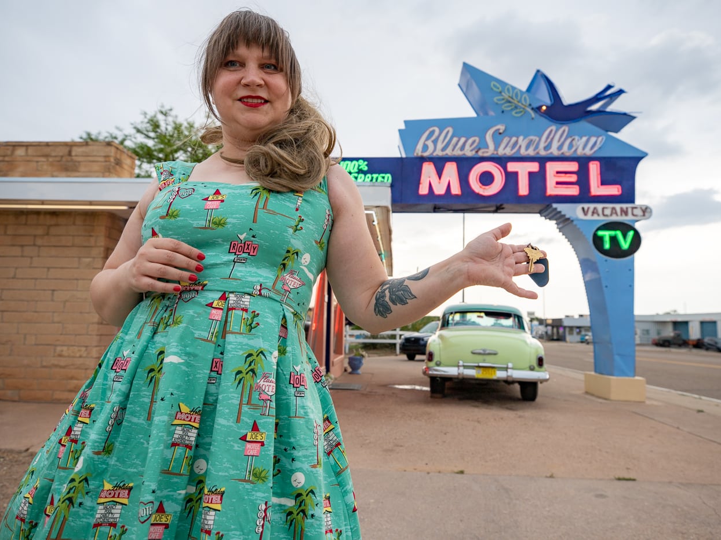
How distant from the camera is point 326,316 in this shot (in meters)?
11.2

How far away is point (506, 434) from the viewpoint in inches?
216

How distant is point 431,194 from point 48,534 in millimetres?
7869

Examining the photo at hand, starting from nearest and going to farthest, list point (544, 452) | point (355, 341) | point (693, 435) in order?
point (544, 452)
point (693, 435)
point (355, 341)

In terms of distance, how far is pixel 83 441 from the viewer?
40.8 inches

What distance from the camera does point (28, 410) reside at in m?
6.05

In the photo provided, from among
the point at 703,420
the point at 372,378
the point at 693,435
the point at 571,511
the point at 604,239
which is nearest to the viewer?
the point at 571,511

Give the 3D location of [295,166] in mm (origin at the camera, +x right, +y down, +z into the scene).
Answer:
(-159, -253, 1157)

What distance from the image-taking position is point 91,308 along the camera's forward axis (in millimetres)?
6751

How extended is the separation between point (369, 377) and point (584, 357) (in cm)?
1620

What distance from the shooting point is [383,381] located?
1031cm

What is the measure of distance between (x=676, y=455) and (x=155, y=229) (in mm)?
5507

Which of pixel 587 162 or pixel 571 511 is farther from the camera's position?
pixel 587 162

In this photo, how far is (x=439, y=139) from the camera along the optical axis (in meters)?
8.66

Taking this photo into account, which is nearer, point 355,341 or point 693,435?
point 693,435

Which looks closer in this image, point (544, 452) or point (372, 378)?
point (544, 452)

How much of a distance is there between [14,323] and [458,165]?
7.35 meters

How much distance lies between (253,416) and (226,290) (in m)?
0.28

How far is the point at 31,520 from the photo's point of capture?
1.01 m

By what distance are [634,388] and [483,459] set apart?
5060 millimetres

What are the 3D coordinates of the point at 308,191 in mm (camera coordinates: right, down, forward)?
(-130, -199, 1189)

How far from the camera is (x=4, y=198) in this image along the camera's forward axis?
636cm

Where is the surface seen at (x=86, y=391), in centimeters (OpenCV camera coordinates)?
(-65, 29, 112)
